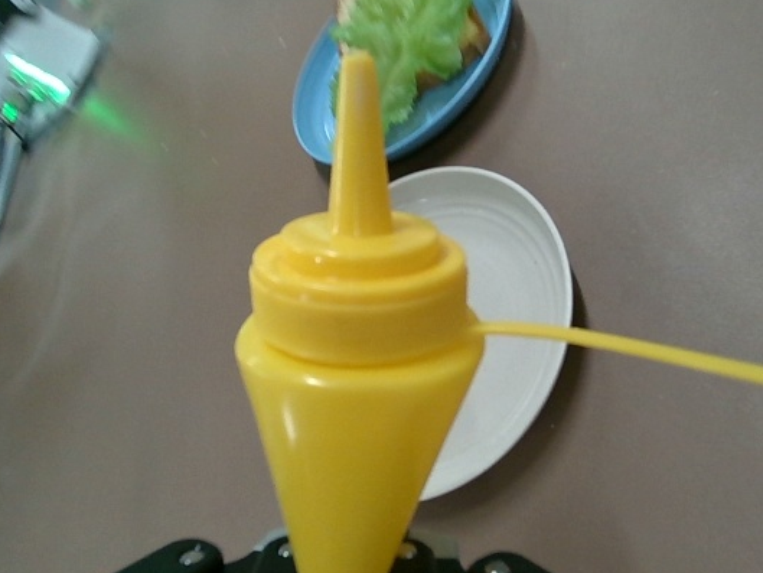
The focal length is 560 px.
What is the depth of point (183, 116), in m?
0.648
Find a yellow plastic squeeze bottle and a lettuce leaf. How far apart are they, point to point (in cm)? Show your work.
Yellow plastic squeeze bottle: pixel (358, 347), depth ~ 8.5 cm
Lettuce leaf: pixel (406, 16), depth ~ 40.2 cm
Difference in the image plane ~ 21.7 cm
Depth difference = 40.2 - 8.5 = 31.7 cm
Total distance = sqrt(difference in the image plane**2 + depth difference**2) = sqrt(21.7**2 + 31.7**2) = 38.4 cm
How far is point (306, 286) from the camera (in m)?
0.085
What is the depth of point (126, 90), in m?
0.791
